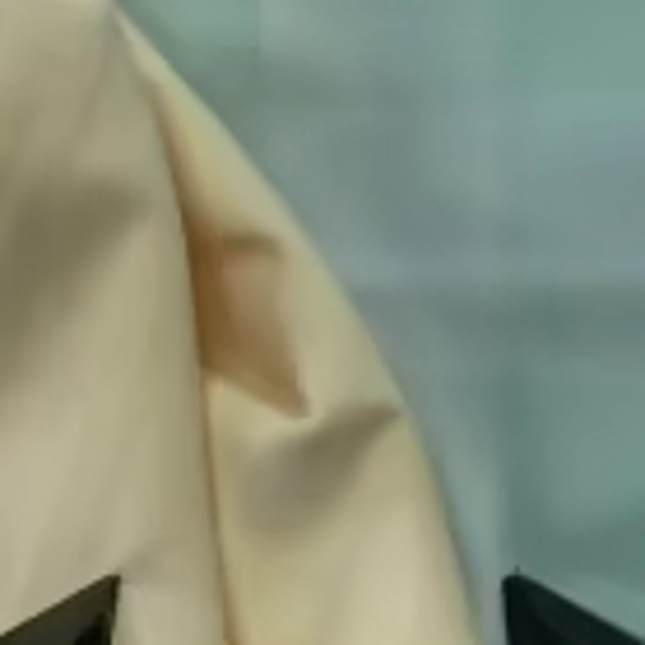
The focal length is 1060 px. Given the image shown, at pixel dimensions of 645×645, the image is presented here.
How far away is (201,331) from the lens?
0.656 ft

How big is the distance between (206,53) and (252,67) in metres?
0.010

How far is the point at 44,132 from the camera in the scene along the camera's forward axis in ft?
0.648

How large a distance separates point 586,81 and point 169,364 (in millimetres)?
89

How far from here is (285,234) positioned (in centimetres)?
19.0

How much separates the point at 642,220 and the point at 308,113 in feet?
0.197

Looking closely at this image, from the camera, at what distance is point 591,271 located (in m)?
0.166

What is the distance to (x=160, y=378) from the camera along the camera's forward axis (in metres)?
0.199

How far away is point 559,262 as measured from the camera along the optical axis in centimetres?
16.9

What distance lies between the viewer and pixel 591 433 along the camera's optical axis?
17.0 cm

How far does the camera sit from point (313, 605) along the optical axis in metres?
0.195

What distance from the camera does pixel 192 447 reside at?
19.8 centimetres

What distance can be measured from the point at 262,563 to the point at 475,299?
0.066 meters

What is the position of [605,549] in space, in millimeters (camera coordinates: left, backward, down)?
(-46, -171, 37)

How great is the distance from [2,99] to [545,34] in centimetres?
9.7

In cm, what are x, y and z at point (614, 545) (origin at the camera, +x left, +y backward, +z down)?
(-4.7, -17.0, 3.6)

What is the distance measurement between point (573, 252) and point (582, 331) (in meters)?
0.012

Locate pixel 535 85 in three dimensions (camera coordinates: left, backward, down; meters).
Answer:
(-0.033, -0.167, -0.036)
